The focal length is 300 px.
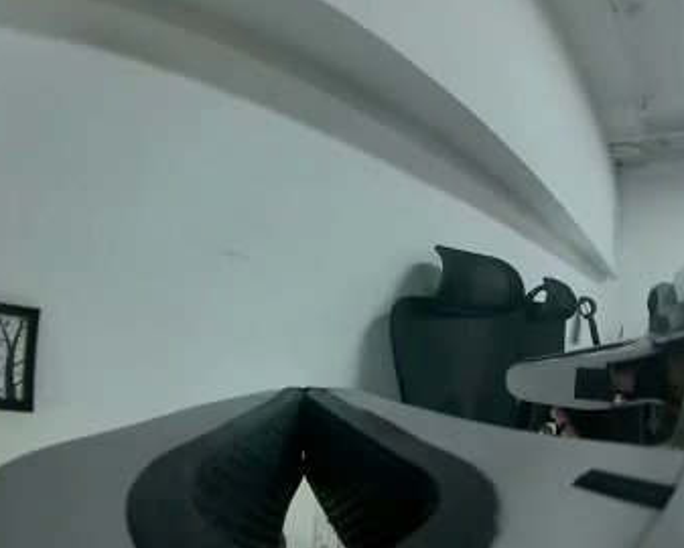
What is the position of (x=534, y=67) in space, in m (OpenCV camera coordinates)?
(0.867, -0.857, 1.063)

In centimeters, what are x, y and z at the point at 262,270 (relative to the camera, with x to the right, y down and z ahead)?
(-14.4, -0.4, 54.6)

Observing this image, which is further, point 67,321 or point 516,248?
point 516,248

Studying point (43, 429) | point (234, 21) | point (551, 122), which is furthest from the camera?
point (551, 122)

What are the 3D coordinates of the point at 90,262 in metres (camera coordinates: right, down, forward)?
(-0.366, -0.008, 0.362)

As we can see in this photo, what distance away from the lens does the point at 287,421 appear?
10.0 cm

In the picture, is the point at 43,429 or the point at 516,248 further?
the point at 516,248

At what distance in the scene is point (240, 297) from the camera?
523 mm

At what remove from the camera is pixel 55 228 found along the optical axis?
324mm

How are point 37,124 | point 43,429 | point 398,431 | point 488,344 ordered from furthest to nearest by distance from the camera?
point 488,344 > point 43,429 > point 37,124 > point 398,431

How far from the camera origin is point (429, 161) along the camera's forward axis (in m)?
0.835

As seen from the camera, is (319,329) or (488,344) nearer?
(319,329)

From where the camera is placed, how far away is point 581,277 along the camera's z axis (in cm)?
234.0

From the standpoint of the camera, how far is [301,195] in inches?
22.97

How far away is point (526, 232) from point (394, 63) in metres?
1.150

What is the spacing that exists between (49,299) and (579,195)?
2182mm

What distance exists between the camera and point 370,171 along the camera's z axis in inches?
27.32

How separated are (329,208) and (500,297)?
551 mm

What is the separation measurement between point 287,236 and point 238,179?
0.465ft

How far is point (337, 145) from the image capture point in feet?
2.058

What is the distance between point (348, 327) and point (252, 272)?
0.856 feet

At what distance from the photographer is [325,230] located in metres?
0.626

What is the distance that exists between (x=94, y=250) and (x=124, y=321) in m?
0.119
